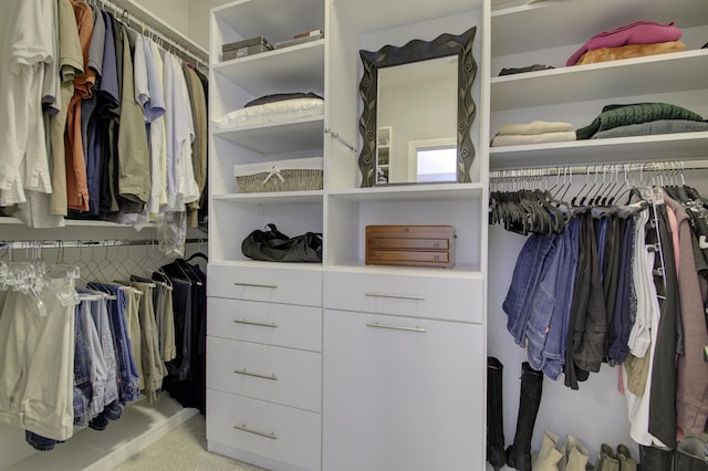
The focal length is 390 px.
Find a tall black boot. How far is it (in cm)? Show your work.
Pixel: (495, 415)
Edges: (492, 356), (497, 470)
Size in pixels = sqrt((497 - 492)^2 + (470 - 356)^2) = 114 px
Physical size ≈ 50.0 cm
Distance = focal length * physical size / size in pixels = 390 * 50.0 / 114 = 171.1 cm
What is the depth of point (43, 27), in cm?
127.5
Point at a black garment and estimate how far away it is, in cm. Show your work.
Pixel: (664, 335)
Edges: (662, 205), (664, 443)
Size in pixels = sqrt((664 - 662)^2 + (443 - 205)^2) = 238 px
Physical size ≈ 77.9 cm
Distance = focal length * physical size / size in pixels = 390 * 77.9 / 238 = 127.7 cm
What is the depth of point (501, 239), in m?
1.816
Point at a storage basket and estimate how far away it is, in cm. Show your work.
Pixel: (280, 176)
Edges: (236, 178), (321, 173)
Size in pixels = sqrt((321 - 236)^2 + (178 - 173)^2) = 85 px
Physical size ≈ 39.0 cm
Distance = focal length * physical size / size in pixels = 390 * 39.0 / 85 = 178.9 cm
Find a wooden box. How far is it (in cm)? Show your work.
Pixel: (410, 246)
Edges: (366, 244), (454, 247)
Size in pixels = sqrt((454 - 366)^2 + (247 - 244)^2) = 88 px
Physical size ≈ 37.0 cm
Distance = focal length * physical size / size in pixels = 390 * 37.0 / 88 = 164.0 cm
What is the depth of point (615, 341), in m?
1.362
